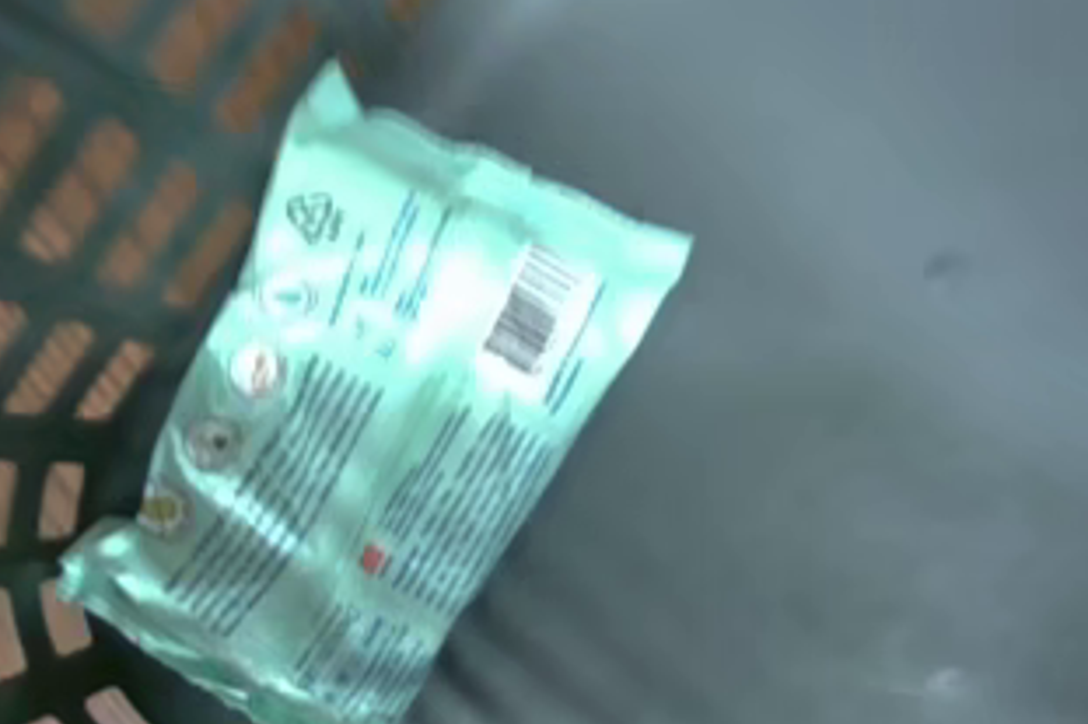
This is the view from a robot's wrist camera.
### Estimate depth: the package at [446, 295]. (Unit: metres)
0.228 metres or so.

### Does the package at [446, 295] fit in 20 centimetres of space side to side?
yes

